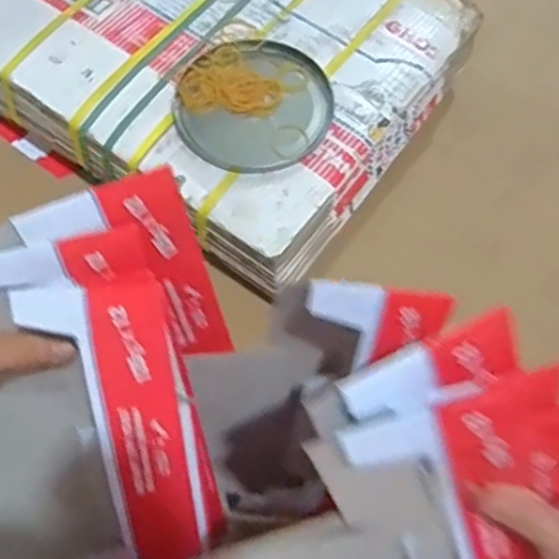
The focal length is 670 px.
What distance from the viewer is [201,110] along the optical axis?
0.714m

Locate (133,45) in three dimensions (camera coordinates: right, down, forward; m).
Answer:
(-0.166, -0.267, 0.758)

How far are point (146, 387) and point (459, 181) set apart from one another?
0.587 m

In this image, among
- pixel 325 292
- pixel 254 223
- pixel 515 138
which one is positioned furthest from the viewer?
pixel 515 138

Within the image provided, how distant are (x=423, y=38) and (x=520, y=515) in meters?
0.577

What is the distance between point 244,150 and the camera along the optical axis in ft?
2.283

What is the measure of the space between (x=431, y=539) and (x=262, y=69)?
0.518 metres

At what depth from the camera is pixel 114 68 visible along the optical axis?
0.742 m

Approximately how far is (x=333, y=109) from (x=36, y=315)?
17.07 inches

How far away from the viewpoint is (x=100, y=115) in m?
0.717

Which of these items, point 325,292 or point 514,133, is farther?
point 514,133

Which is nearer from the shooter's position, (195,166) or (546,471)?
(546,471)

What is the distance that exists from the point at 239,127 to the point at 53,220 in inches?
14.51

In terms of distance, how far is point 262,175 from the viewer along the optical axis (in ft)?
2.252

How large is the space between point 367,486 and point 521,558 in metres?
0.110

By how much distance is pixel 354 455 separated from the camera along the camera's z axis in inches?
12.89

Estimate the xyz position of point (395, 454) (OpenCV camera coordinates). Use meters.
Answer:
(0.056, 0.085, 0.330)

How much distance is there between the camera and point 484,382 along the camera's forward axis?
1.095 ft

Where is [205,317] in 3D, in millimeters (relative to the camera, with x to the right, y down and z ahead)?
(-52, 26, 471)

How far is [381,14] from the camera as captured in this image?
79.3 centimetres

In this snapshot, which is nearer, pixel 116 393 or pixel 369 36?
pixel 116 393

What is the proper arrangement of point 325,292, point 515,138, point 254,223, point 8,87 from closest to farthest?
point 325,292, point 254,223, point 8,87, point 515,138

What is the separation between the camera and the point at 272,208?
2.210 feet
